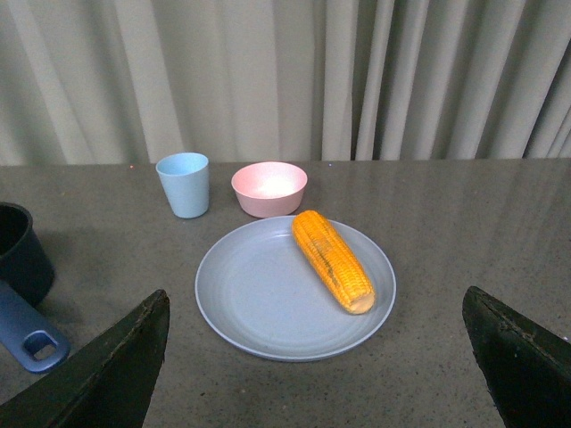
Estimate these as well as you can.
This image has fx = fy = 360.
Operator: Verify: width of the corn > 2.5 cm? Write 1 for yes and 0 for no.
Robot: 1
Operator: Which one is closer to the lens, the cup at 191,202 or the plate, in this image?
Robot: plate
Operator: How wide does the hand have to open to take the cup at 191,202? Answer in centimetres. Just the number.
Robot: 6.5
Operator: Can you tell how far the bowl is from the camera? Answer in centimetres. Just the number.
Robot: 60.9
